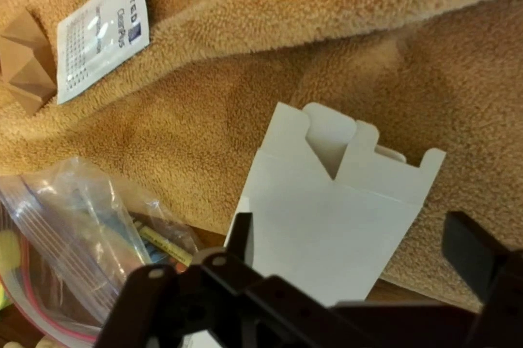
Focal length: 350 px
Prompt: Along the viewing direction, how far away is the cardboard at <23, 47>? Roughly is fine.
Response: The depth is 22 cm.

Prompt: how long is the cardboard at <23, 47>
Roughly is fine.
Response: I'd put the cardboard at <23, 47> at 5 cm.

Prompt: What distance is the tan towel at <465, 80> from the camera at? Roughly is fine.
Response: It's roughly 18 cm from the lens.

